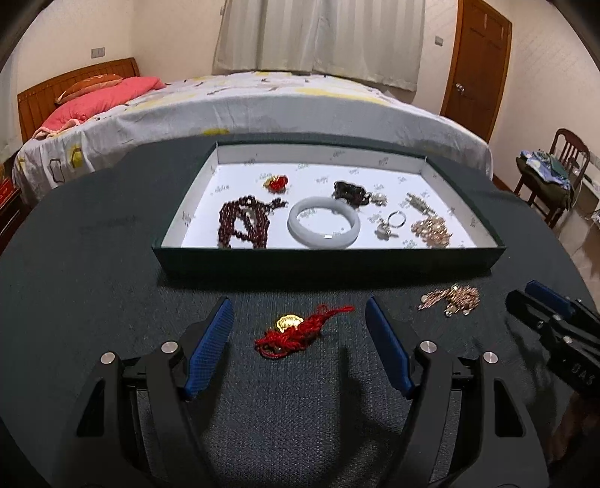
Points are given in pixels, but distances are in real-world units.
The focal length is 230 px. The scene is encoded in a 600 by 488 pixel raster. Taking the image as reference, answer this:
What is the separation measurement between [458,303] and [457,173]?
0.378 m

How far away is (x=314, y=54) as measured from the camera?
1.335m

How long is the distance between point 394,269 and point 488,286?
122mm

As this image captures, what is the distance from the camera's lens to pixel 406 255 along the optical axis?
15.8cm

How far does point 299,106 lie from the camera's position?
47.3cm

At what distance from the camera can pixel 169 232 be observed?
167 millimetres

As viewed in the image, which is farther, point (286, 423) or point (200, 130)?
point (200, 130)

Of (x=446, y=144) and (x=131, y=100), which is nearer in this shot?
(x=446, y=144)

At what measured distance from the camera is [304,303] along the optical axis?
0.522 feet

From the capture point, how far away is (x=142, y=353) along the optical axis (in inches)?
4.53

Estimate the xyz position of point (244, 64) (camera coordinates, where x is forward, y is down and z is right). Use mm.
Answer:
(1372, -1388, -432)

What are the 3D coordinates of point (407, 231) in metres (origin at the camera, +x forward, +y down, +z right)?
(0.225, -0.012, 0.112)

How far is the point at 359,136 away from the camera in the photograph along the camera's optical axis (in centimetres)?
50.5

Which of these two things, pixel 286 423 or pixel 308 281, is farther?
pixel 308 281

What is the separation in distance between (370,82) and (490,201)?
5.551 ft

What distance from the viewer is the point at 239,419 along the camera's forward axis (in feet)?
0.322
